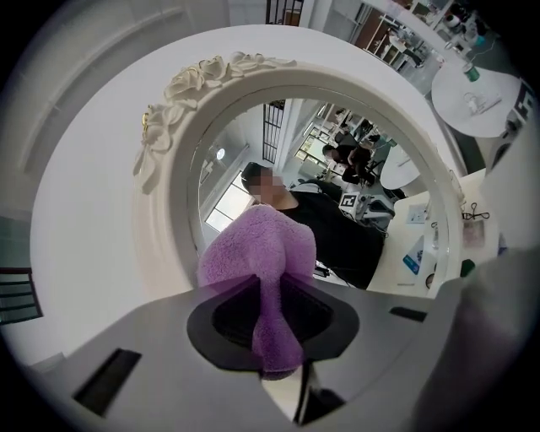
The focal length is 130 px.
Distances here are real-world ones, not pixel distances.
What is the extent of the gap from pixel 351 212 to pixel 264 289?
0.449 metres

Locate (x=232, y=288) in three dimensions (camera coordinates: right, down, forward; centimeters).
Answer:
(-2.4, 4.8, 7.3)

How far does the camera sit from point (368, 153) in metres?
2.248

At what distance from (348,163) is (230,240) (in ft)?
10.516

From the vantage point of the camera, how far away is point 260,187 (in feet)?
2.028

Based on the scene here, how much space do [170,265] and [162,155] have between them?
0.327 feet

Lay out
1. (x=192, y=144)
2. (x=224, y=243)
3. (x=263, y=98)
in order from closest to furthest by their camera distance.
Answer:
1. (x=224, y=243)
2. (x=192, y=144)
3. (x=263, y=98)

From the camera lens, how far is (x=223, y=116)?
153 millimetres

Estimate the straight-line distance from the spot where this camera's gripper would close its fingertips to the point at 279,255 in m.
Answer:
0.025

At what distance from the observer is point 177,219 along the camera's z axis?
9.6 centimetres

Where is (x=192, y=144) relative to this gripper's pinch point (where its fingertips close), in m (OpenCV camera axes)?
(-0.094, -0.132, 0.010)

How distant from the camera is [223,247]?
9.9 cm

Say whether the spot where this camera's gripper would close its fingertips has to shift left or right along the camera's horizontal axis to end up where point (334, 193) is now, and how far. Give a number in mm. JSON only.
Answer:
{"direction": "right", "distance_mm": 343}

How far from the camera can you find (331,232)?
0.601 metres

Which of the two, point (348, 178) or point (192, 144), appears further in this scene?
point (348, 178)

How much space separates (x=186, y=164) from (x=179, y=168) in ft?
0.043

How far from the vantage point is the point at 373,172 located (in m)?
2.400

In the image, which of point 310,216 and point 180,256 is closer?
point 180,256

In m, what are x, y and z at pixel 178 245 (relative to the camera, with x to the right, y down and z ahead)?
(-0.073, 0.025, 0.088)

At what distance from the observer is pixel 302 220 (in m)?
0.641

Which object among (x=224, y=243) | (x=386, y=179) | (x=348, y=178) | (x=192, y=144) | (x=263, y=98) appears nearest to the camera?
(x=224, y=243)

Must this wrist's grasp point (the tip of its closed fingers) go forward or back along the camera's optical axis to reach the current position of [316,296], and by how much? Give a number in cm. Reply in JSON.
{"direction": "back", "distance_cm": 4.9}

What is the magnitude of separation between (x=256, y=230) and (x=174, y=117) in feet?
0.492

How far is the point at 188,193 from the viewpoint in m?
0.123

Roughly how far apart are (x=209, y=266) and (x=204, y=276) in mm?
11

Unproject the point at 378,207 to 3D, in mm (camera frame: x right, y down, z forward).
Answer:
(369, -25, 354)

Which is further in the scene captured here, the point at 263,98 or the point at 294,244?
the point at 263,98
